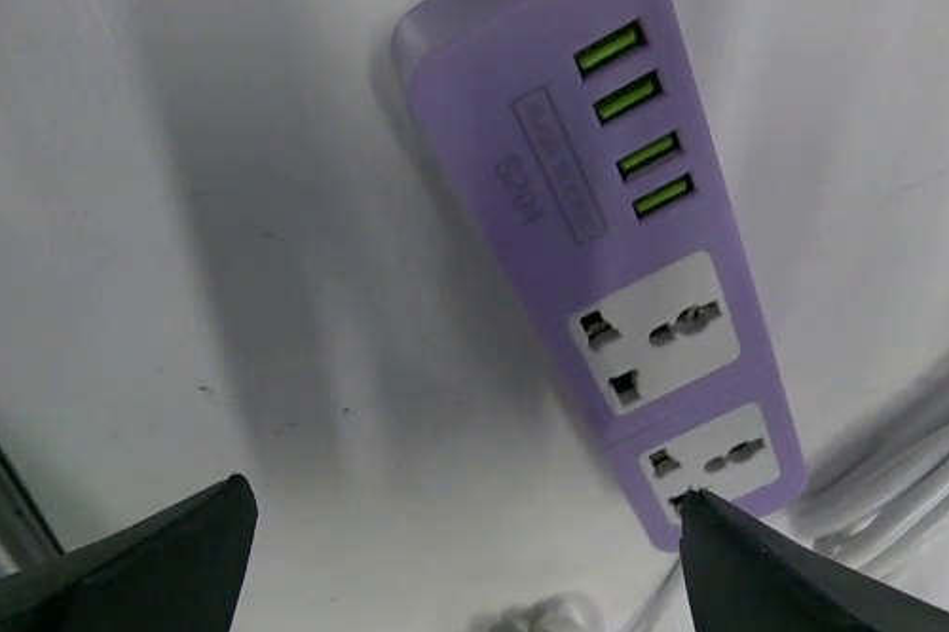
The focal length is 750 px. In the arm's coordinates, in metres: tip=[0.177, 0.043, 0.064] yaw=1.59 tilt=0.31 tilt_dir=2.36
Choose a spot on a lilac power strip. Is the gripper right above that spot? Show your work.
Lilac power strip: pixel (545, 71)
Spot straight below the gripper: (423, 342)
Error right in the image ≈ 0.020 m
Error up in the image ≈ 0.074 m
Image right, in the arm's axes = (cos(yaw), sin(yaw)) = (cos(1.59), sin(1.59)) = (-0.019, 1.000)
Image up, in the arm's axes = (-sin(yaw), cos(yaw)) = (-1.000, -0.019)
Move = error right · image right + error up · image up = 0.020 · (-0.019, 1.000) + 0.074 · (-1.000, -0.019) = (-0.074, 0.019) m
New position = tip + move = (0.177, 0.043) + (-0.074, 0.019) = (0.103, 0.062) m
Distance to move = √((-0.074)² + 0.019²) = 0.076 m
Lined up (within 0.02 m)? 0.076 ≥ 0.02, so no
